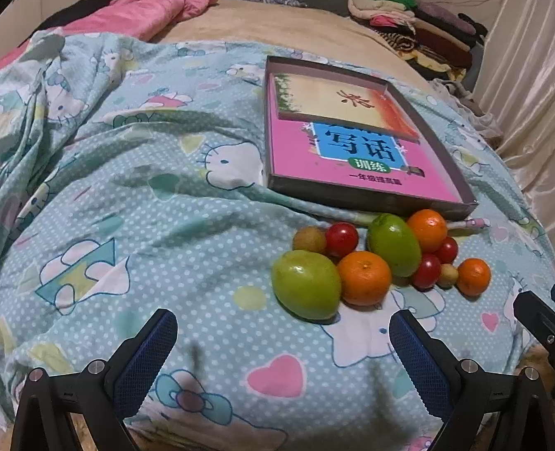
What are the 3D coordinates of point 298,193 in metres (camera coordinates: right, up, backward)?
(0.016, 0.024, -0.193)

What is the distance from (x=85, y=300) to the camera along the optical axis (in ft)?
0.421

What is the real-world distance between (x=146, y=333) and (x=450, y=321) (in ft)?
0.740

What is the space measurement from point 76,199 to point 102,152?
64mm

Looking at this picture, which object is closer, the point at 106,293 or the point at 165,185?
the point at 106,293

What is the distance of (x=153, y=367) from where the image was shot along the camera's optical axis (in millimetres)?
80

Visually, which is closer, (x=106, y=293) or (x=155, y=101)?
(x=106, y=293)

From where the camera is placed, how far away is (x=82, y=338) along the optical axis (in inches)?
4.53

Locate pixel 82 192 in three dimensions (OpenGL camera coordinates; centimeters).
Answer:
(-16.5, 3.0, -16.8)

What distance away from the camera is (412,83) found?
1.816 feet

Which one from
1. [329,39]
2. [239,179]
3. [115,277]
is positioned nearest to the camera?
[115,277]

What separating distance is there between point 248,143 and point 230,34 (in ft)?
1.600

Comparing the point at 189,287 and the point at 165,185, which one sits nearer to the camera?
the point at 189,287

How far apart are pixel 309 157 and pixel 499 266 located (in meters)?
0.253

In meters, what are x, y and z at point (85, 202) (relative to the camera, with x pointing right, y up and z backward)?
(-0.153, 0.020, -0.161)

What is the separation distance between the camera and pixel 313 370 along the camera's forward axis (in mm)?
139

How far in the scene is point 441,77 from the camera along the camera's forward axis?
1231 mm

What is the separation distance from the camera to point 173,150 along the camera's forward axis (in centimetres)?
23.4

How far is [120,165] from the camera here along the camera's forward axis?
0.209 m

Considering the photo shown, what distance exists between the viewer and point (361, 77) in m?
0.378

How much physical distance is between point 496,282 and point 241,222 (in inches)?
10.74

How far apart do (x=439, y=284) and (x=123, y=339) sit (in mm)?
257

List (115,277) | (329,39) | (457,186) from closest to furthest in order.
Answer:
(115,277), (457,186), (329,39)
